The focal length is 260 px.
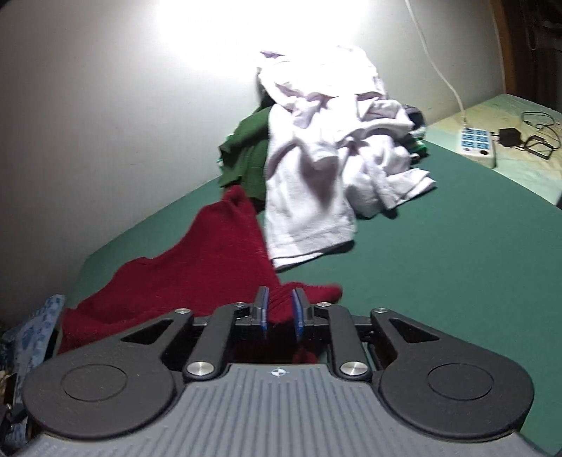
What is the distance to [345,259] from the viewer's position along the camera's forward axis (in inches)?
10.09

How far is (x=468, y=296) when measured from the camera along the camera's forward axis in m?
0.17

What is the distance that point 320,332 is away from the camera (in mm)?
90

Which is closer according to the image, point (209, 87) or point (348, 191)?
point (348, 191)

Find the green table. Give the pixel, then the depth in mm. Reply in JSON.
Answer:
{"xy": [439, 246], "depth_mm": 221}

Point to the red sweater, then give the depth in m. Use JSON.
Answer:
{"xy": [197, 278], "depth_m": 0.294}

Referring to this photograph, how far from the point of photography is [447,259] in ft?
0.68

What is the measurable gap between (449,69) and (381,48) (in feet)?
0.98

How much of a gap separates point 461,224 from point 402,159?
12.4cm

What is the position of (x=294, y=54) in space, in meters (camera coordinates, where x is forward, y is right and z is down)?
(0.395, 0.028, -0.318)

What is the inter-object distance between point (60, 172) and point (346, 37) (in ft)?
2.44

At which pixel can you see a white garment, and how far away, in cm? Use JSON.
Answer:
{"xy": [327, 148], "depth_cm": 26.8}

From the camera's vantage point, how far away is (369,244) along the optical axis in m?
0.26

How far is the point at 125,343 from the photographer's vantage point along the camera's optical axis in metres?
0.06

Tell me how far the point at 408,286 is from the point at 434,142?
55.8 centimetres

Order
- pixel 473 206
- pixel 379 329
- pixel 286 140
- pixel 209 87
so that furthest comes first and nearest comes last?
pixel 209 87 > pixel 286 140 > pixel 473 206 > pixel 379 329

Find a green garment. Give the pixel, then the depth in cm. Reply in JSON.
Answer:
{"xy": [246, 151], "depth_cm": 38.2}

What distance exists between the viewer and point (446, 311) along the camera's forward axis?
6.78 inches

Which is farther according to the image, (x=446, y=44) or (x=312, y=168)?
(x=446, y=44)

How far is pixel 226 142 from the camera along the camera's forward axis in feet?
1.32

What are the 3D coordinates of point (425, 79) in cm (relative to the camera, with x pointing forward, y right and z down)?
(59.8, 43.7, -45.5)
